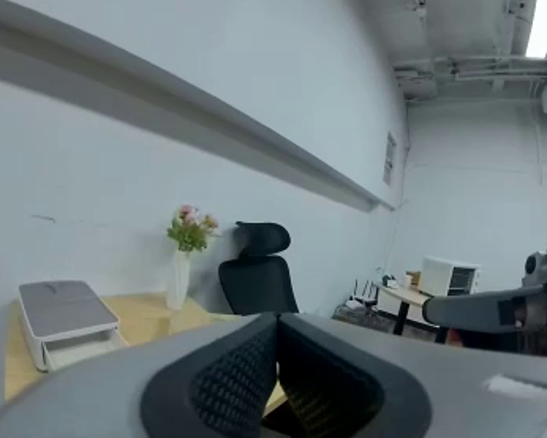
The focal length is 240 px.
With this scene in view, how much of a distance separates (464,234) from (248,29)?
366.4 centimetres

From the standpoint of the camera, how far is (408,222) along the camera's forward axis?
3.41 meters

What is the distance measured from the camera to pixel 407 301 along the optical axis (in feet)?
5.05

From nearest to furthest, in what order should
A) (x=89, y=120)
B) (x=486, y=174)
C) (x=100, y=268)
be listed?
(x=89, y=120) → (x=100, y=268) → (x=486, y=174)

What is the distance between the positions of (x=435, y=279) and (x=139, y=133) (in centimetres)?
210.7

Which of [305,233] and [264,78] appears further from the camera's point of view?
[305,233]

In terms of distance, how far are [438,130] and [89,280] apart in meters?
4.40

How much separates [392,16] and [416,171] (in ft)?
7.56

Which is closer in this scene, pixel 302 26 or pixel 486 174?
pixel 302 26

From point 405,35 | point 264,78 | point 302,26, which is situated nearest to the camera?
point 264,78

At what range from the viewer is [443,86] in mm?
2854

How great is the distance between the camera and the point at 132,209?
0.81m

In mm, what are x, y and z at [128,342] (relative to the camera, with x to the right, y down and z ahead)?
(-395, 344, 566)

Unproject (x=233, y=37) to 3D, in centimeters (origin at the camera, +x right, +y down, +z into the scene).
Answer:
(-17.0, -73.8, 80.6)

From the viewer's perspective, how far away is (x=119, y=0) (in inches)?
18.42

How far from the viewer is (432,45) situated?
6.891 ft

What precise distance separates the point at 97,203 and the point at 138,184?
0.534 feet

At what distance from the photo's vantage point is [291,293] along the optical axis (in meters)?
1.38

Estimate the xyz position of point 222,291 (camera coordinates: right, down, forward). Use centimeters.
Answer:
(-26.5, 37.8, 120.1)

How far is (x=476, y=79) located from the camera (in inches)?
90.63

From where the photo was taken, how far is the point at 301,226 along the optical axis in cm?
167.6

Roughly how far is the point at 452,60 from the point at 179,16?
10.978 ft

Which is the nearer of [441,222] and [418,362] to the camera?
[418,362]
